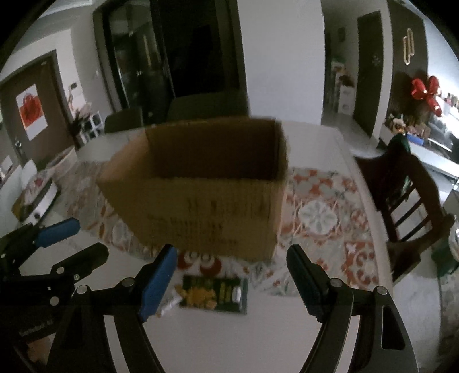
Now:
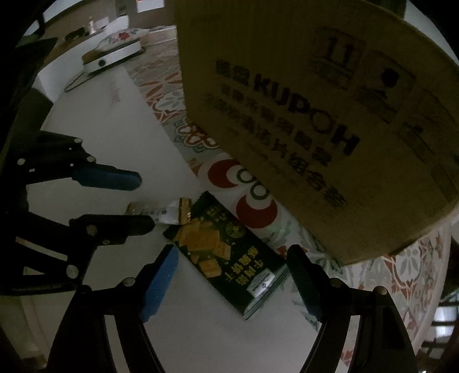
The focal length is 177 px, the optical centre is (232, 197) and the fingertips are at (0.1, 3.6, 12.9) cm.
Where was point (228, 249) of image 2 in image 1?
[212, 291]
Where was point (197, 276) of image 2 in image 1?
[209, 312]
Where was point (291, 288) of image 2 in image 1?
[252, 287]
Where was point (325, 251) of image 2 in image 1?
[256, 260]
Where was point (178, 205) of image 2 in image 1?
[175, 290]
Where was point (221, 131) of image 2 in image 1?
[166, 241]
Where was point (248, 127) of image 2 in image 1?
[179, 236]
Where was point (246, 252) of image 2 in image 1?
[220, 287]
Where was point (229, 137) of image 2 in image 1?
[173, 242]
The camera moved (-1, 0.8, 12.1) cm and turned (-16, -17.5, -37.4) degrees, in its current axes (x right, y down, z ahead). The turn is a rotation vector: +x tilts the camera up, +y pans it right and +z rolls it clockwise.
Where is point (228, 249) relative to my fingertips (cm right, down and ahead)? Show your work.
Match in image 1: (212, 291)
Lens distortion: too large to triangulate
Estimated depth ≈ 11.5 cm
Right of the camera = (x - centre x) · depth / focal length = (228 - 232) · 11.5 / 177 = -0.3 cm
Down from the camera = (y - centre y) · depth / focal length = (249 - 197) · 11.5 / 177 = 3.4 cm
From the fingertips = (right, down, depth) - fingertips = (-0.3, 3.4, 11.5) - (0.1, 3.6, 12.9) = (-0.4, -0.2, -1.4) cm
Between the fingers? yes
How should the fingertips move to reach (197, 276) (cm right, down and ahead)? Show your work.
Match in image 1: (209, 312)
Lens distortion: too large to triangulate
Estimated depth ≈ 11.4 cm
Right of the camera ≈ -2.5 cm
Down from the camera ≈ 5.5 cm
From the fingertips = (right, down, depth) - fingertips = (-2.5, 5.5, 11.4) - (0.1, 3.6, 12.9) = (-2.6, 1.9, -1.5) cm
Between the fingers? maybe
